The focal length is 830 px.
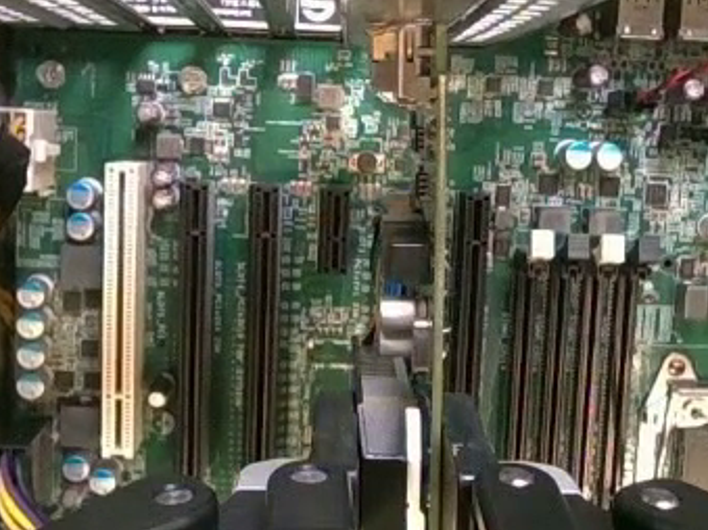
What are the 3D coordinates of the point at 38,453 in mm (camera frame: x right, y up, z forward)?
(-91, -54, 239)

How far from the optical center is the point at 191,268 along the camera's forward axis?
238mm

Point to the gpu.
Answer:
[441,199]

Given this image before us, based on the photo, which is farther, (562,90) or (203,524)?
(562,90)

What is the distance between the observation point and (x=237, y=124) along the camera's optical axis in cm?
24.2

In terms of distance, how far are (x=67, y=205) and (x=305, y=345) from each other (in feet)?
0.272

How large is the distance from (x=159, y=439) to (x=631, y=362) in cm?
14.5

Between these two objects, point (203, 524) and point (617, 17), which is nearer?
point (203, 524)

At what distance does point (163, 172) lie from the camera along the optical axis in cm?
23.3

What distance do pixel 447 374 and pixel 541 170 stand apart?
0.068m

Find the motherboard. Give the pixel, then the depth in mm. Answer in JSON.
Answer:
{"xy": [293, 113], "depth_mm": 243}

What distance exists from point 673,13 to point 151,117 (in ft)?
0.497

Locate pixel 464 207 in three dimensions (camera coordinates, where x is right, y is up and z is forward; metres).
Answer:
(0.032, 0.017, 0.242)

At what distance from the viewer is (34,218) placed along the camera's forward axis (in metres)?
0.242

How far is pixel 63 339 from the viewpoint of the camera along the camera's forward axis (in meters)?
0.248

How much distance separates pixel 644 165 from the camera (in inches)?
9.86

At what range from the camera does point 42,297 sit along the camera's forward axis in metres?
0.240

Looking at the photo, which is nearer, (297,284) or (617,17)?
(617,17)

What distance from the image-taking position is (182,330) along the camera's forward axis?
9.62 inches
